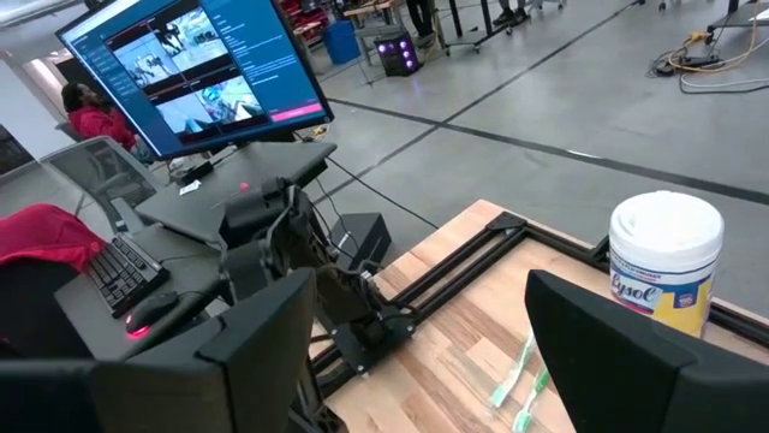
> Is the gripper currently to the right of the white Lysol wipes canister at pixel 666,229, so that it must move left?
no
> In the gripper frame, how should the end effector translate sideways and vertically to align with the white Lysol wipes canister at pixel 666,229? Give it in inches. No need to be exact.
12 in to the right, 4 in down
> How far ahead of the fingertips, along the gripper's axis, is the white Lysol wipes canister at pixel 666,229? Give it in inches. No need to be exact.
12 in
